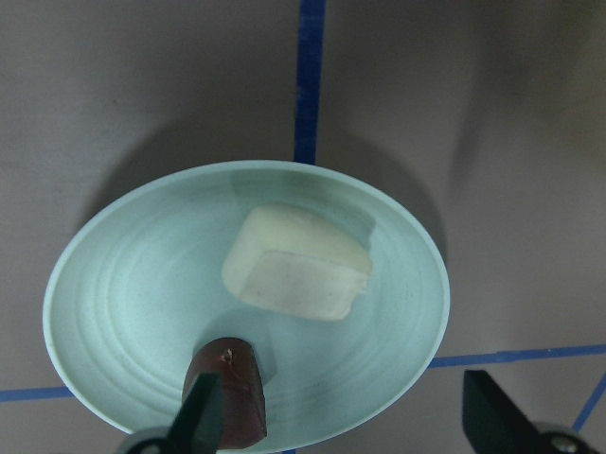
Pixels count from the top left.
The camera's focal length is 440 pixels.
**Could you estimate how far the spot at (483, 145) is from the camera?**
about 209 mm

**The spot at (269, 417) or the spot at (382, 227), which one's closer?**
the spot at (382, 227)

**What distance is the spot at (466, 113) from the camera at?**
about 199 mm

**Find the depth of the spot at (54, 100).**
about 173 mm

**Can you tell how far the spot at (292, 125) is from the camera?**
about 191 mm

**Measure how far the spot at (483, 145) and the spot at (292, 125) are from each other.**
about 92 mm

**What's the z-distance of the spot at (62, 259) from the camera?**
about 180 mm

